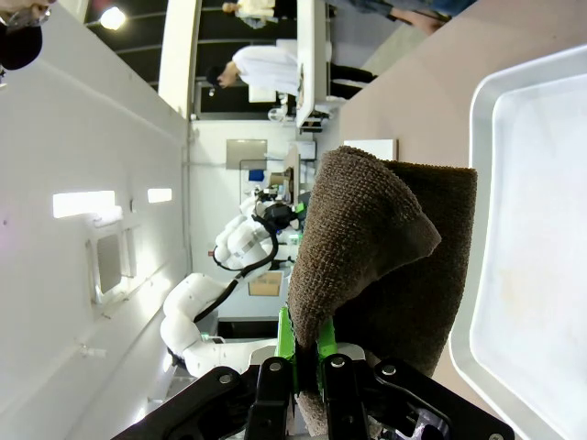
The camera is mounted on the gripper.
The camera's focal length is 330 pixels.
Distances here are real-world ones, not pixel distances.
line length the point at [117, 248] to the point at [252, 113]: 4.05 m
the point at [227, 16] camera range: 5.97 m
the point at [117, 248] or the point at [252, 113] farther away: The point at [252, 113]
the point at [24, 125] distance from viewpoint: 1.57 m
